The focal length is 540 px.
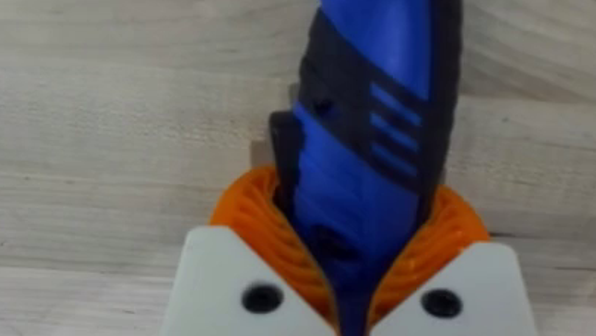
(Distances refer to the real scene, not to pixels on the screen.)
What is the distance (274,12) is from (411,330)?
0.349ft

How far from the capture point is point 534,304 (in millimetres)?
227

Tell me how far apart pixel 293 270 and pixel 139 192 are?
0.281 ft

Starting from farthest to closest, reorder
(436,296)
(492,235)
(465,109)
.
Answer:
1. (492,235)
2. (465,109)
3. (436,296)

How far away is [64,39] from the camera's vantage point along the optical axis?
0.598ft

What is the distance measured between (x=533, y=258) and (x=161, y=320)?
16.2 cm

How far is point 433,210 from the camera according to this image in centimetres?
17.0

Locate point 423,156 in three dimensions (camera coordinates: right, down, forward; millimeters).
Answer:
(38, -3, 162)

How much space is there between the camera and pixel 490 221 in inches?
8.13

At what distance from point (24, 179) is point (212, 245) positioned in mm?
99

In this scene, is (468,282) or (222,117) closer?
(468,282)

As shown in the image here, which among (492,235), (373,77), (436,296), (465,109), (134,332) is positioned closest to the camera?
(436,296)

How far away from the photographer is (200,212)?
21.3cm

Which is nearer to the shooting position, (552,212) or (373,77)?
(373,77)

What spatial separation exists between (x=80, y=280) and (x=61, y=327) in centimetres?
3.1

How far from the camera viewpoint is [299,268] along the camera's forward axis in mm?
153

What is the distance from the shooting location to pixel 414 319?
12.4cm

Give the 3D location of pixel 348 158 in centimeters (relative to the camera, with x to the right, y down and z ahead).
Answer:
(1.5, -0.3, 16.4)

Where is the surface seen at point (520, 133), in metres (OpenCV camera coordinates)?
(0.080, -0.012, 0.187)

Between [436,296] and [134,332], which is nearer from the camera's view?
[436,296]

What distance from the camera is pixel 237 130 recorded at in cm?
19.4

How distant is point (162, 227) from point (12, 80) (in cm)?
7.4

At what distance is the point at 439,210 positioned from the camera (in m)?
0.17
